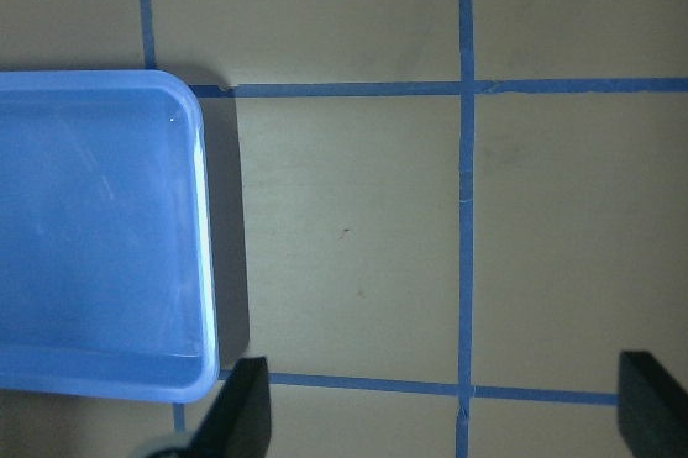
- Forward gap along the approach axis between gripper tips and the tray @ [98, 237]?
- Approx. 31.0 cm.
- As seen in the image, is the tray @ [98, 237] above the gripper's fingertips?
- Yes.
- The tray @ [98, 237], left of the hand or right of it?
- Left.
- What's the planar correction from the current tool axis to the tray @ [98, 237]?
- Left: 26.0 cm, down: 4.0 cm.
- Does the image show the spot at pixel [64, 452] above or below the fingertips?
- Below.
